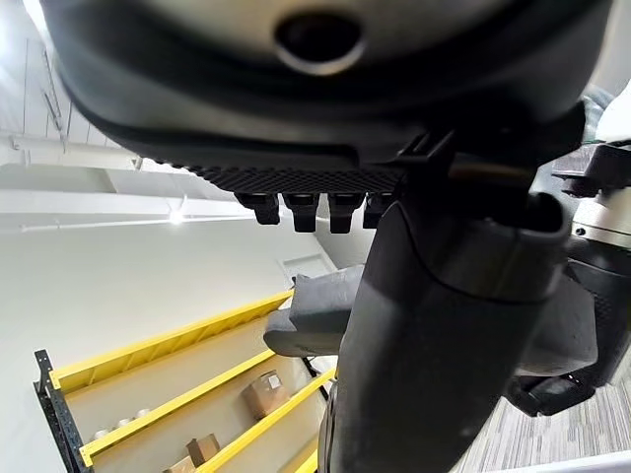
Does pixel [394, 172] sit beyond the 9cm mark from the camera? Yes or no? no
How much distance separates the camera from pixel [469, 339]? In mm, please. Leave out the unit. 71
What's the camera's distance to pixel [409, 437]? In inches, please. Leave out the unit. 3.3
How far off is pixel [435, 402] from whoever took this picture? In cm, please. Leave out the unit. 7.9
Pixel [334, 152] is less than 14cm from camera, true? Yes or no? yes
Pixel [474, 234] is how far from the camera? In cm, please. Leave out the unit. 6.2
